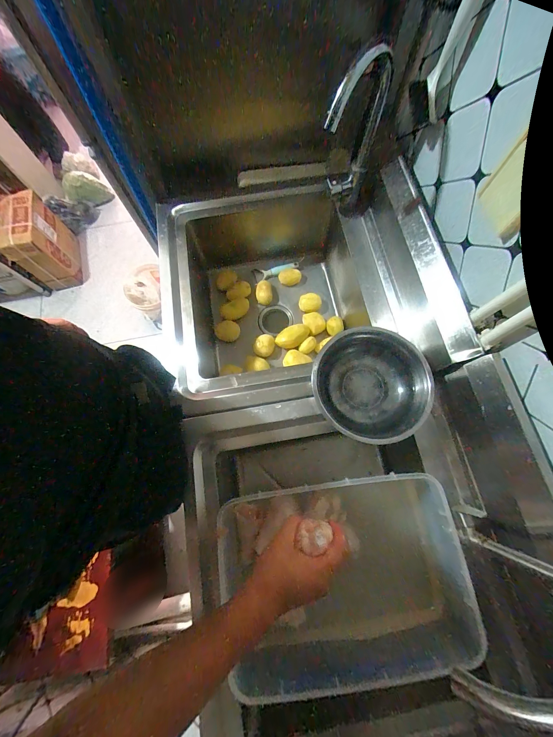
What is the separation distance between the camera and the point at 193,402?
22.63 inches

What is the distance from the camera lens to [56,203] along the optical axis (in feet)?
5.281

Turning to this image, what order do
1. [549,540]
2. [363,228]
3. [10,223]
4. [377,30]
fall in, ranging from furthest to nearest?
[10,223] > [363,228] > [549,540] > [377,30]

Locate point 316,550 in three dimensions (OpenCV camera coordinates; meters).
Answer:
(0.050, 0.228, 0.341)

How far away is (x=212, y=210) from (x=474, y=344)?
0.708 m

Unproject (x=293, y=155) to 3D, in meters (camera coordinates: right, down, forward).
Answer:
(0.045, -0.555, 0.708)

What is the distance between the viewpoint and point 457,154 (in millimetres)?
501

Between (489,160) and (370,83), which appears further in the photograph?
(370,83)

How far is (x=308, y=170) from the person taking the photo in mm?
770

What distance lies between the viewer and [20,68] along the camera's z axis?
169.1 cm

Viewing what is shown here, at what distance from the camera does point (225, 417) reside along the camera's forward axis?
22.34 inches

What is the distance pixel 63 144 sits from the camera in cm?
181.0

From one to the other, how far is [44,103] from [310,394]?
2569mm

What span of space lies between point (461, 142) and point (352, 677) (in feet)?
3.047

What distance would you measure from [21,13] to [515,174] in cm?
82.6

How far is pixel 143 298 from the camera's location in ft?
4.429

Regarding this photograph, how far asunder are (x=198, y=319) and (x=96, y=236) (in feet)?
4.652

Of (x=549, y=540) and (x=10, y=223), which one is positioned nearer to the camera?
(x=549, y=540)

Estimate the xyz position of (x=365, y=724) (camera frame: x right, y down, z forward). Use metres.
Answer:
(0.140, 0.563, 0.429)

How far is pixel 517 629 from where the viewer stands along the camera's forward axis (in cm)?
41.6

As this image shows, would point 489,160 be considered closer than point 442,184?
Yes

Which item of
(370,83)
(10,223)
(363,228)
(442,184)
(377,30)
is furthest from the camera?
(10,223)

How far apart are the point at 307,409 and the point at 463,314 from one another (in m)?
0.367
